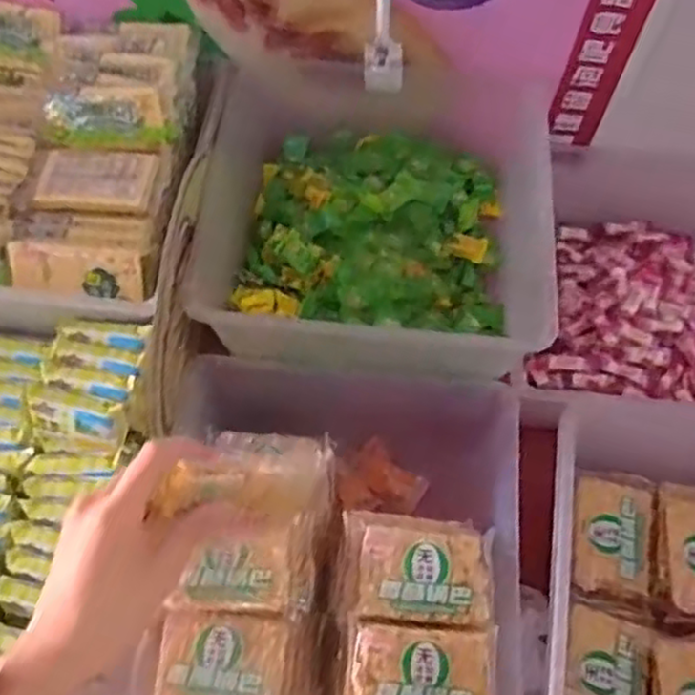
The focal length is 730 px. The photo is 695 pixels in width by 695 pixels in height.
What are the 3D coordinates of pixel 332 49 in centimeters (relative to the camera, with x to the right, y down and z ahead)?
(-1.4, -28.8, 70.4)

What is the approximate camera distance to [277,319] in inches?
24.59

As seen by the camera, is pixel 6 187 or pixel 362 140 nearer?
pixel 6 187

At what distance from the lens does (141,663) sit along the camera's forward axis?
0.547 m

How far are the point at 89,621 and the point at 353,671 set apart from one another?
0.716 ft

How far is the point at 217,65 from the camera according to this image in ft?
2.330

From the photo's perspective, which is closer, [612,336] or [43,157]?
[43,157]

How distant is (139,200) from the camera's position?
627mm

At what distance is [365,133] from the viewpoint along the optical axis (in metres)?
0.771

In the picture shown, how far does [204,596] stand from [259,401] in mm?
189

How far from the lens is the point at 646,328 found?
76.0cm

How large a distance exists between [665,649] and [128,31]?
72.1 centimetres

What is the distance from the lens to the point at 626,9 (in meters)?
0.634

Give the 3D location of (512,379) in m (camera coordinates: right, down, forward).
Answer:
(0.151, 0.029, 0.670)

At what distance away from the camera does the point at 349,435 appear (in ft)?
2.415

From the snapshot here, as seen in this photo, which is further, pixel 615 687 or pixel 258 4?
pixel 258 4

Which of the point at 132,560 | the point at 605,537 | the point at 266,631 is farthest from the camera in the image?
the point at 605,537

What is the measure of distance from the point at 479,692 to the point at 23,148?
2.036 ft

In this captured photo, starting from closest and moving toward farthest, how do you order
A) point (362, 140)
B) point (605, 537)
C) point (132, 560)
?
point (132, 560) → point (605, 537) → point (362, 140)

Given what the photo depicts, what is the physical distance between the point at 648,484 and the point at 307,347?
1.112 feet

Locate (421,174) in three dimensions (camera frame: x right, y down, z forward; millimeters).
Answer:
(76, -177, 747)

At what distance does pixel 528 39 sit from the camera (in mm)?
669

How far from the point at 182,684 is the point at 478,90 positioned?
590 millimetres
